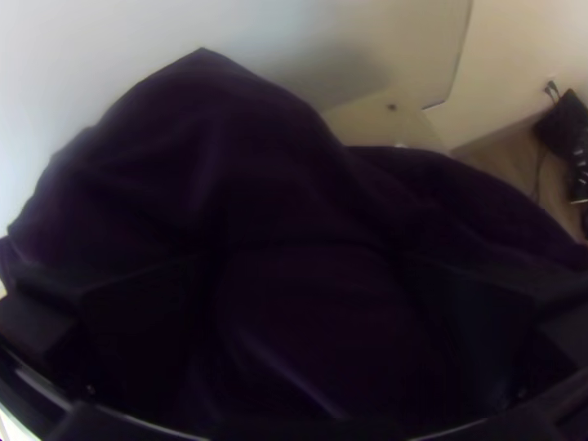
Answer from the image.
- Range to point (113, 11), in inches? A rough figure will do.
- Around 8in
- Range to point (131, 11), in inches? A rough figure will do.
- Around 8in
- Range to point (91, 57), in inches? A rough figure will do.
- Around 10in
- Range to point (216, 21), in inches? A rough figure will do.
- Around 11in
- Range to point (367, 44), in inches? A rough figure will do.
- Around 14in
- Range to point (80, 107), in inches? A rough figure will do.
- Around 12in
